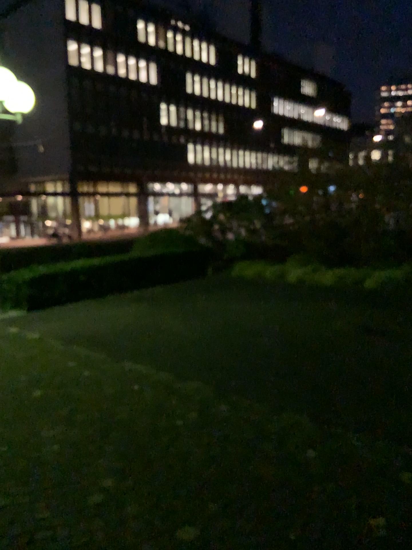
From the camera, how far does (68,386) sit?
4.22 meters

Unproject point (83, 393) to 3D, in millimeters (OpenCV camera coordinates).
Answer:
(-1059, 1083, 4066)

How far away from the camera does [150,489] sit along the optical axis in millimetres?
2611

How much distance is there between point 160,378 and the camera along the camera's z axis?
439 cm

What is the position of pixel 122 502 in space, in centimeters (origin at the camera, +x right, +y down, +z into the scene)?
(-45, 126, 251)

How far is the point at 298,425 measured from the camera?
131 inches

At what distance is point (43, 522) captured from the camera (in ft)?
7.80

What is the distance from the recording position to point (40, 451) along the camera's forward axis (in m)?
3.07

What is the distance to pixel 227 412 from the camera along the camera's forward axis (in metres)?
3.58

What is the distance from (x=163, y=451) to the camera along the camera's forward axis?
3027 millimetres

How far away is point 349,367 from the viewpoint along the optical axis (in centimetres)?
450

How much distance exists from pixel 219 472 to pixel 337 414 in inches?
46.4

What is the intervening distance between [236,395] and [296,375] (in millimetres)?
716

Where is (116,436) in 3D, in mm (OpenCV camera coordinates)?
(-624, 1168, 3258)
